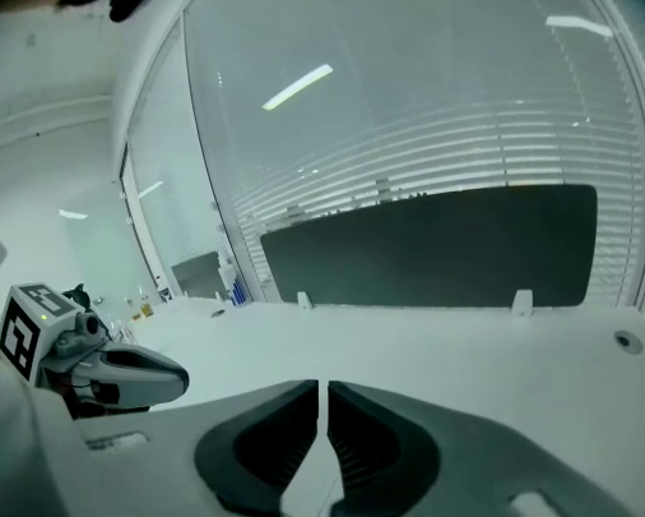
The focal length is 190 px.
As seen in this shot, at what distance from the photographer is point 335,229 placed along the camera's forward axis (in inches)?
17.27

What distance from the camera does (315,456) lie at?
16.1cm

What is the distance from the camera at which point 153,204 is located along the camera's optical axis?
1.076 meters

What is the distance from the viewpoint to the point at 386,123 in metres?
0.339

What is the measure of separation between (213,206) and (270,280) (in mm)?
378

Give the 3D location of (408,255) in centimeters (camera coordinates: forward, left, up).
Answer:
(36.8, -17.3, 0.8)

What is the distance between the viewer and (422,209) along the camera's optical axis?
32.8 centimetres

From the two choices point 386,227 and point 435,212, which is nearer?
point 435,212

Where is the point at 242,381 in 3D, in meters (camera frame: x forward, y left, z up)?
(0.325, 0.164, -0.244)

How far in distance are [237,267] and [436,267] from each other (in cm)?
69.9

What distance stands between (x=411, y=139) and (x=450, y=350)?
39.1 cm

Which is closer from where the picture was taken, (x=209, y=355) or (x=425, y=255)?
(x=425, y=255)

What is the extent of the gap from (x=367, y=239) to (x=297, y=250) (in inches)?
7.96

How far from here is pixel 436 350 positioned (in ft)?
0.906

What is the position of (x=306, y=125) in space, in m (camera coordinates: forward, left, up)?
(0.425, 0.039, 0.322)

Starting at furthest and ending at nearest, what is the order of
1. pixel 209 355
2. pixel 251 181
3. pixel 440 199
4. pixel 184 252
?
1. pixel 184 252
2. pixel 251 181
3. pixel 209 355
4. pixel 440 199

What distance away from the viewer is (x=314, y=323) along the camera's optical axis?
481mm

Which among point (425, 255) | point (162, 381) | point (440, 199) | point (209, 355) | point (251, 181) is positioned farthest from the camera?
point (251, 181)

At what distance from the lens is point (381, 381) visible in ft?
0.833

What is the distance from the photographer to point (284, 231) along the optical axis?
523 millimetres

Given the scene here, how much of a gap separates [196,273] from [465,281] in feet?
3.791

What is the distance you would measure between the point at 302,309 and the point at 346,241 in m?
0.269

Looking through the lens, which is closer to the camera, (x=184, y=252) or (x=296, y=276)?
(x=296, y=276)
